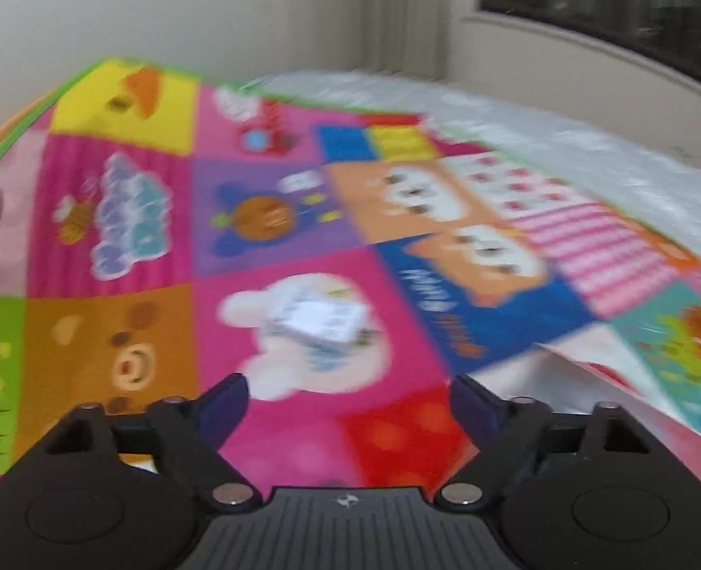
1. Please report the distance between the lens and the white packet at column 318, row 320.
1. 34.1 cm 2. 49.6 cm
1. 34.1 cm
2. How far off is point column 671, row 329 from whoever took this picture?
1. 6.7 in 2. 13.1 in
2. 13.1 in
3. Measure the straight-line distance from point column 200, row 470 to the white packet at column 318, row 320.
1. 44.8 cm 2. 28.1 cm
2. 28.1 cm
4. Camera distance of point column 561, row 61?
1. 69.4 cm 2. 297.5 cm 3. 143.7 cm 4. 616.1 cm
3. 143.7 cm
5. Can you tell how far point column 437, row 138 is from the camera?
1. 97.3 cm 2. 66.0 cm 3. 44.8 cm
2. 66.0 cm
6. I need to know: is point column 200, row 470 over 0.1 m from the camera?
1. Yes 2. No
2. No
